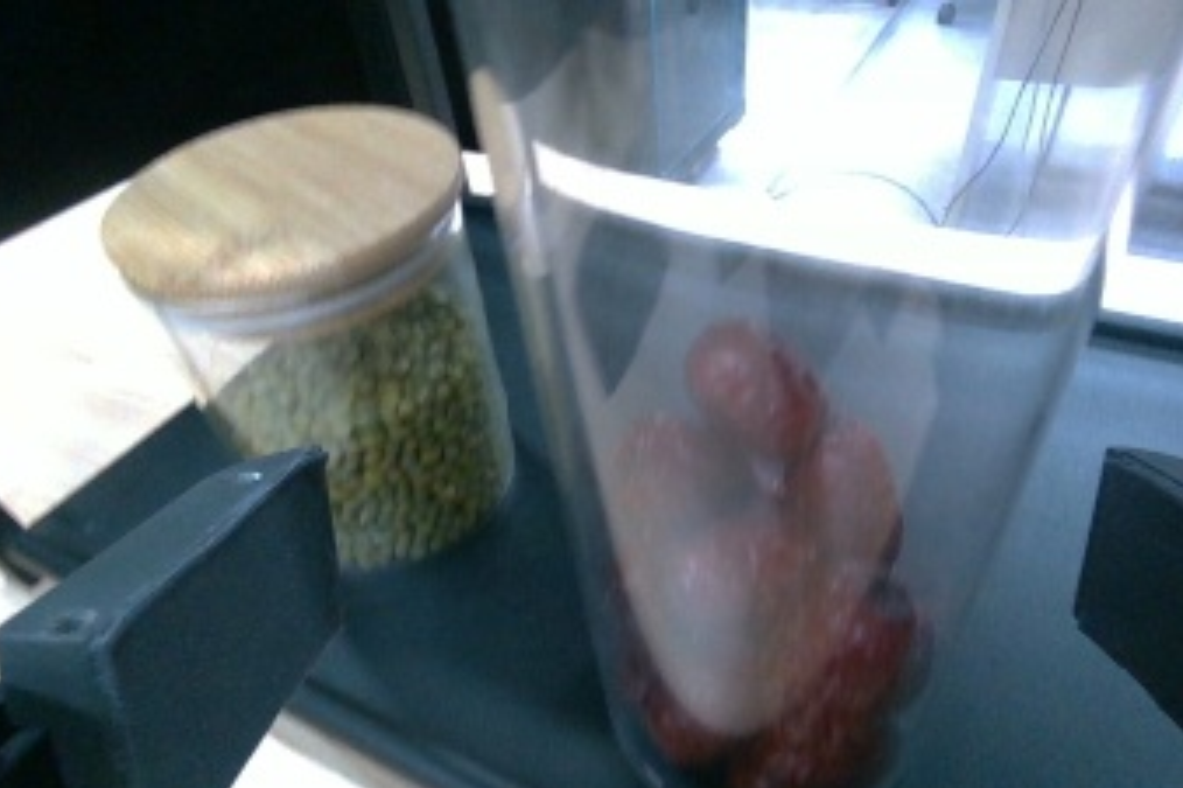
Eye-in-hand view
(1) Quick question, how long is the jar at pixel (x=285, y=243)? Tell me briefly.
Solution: At full length, the jar at pixel (x=285, y=243) measures close to 10.4 cm.
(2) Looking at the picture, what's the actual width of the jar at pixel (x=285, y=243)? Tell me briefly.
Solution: To grasp the jar at pixel (x=285, y=243), the gripper must open about 5.9 cm.
